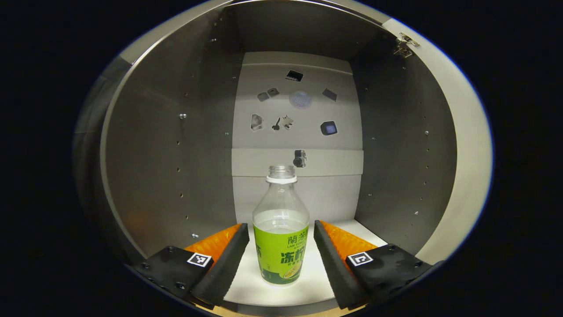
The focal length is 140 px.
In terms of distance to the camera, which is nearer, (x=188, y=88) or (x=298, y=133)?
(x=188, y=88)

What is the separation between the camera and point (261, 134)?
349 millimetres

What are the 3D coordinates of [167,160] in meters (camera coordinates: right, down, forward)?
(-0.119, 0.000, 0.112)

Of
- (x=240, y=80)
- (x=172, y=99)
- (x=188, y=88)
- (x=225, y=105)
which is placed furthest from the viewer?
(x=240, y=80)

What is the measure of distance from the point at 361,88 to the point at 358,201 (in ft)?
1.307

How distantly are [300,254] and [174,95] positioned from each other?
24.8cm

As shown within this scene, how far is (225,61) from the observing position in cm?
21.6

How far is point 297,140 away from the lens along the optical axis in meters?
0.355

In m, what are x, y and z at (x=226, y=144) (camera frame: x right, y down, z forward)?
(-0.125, -0.041, 0.302)

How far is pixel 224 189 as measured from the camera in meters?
0.283

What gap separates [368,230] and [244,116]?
0.497m

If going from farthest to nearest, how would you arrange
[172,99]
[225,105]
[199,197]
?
[225,105]
[199,197]
[172,99]

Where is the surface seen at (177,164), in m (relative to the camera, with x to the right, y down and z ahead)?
(-0.120, 0.006, 0.130)

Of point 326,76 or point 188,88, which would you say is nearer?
point 188,88

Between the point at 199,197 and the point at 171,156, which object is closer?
the point at 171,156

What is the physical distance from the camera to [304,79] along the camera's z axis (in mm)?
355

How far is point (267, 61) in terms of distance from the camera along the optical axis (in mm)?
345

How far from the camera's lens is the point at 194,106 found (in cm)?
15.2

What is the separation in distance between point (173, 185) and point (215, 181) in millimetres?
123

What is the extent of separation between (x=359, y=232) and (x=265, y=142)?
0.379m

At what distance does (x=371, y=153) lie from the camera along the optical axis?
325 mm

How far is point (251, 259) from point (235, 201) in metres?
0.181

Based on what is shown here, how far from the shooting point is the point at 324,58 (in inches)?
14.03
